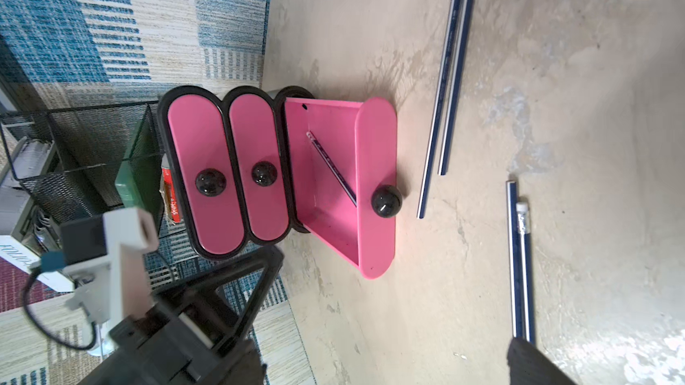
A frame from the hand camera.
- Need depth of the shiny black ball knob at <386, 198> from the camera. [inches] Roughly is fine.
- 10 inches
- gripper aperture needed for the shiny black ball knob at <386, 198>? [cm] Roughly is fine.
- 3 centimeters
